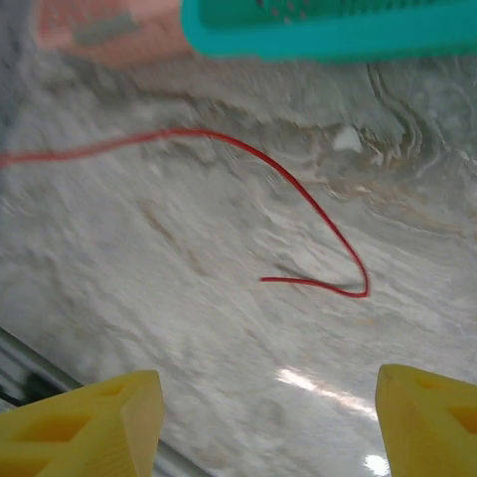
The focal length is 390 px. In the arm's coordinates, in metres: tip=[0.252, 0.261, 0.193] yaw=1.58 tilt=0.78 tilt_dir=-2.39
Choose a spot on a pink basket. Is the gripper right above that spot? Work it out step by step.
Pink basket: at (116, 34)
Where the gripper would land: (428, 318)
Gap right in the image ≈ -0.206 m
Gap up in the image ≈ 0.225 m
Image right, in the arm's axes = (cos(yaw), sin(yaw)) = (cos(1.58), sin(1.58)) = (-0.009, 1.000)
Image up, in the arm's axes = (-sin(yaw), cos(yaw)) = (-1.000, -0.009)
Move = gap right × image right + gap up × image up = -0.206 × (-0.009, 1.000) + 0.225 × (-1.000, -0.009) = (-0.223, -0.208) m
Target = tip + move = (0.252, 0.261) + (-0.223, -0.208) = (0.029, 0.053) m
Length of the move = √((-0.223)² + (-0.208)²) = 0.305 m
Lined up (within 0.02 m)? 0.305 ≥ 0.02, so no
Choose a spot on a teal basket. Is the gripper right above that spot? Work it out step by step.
Teal basket: at (273, 30)
Where the gripper would land: (428, 318)
Gap right in the image ≈ -0.040 m
Gap up in the image ≈ 0.146 m
Image right, in the arm's axes = (cos(yaw), sin(yaw)) = (cos(1.58), sin(1.58)) = (-0.009, 1.000)
Image up, in the arm's axes = (-sin(yaw), cos(yaw)) = (-1.000, -0.009)
Move = gap right × image right + gap up × image up = -0.040 × (-0.009, 1.000) + 0.146 × (-1.000, -0.009) = (-0.146, -0.041) m
Target = tip + move = (0.252, 0.261) + (-0.146, -0.041) = (0.106, 0.220) m
Length of the move = √((-0.146)² + (-0.041)²) = 0.152 m
Lined up (within 0.02 m)? 0.152 ≥ 0.02, so no
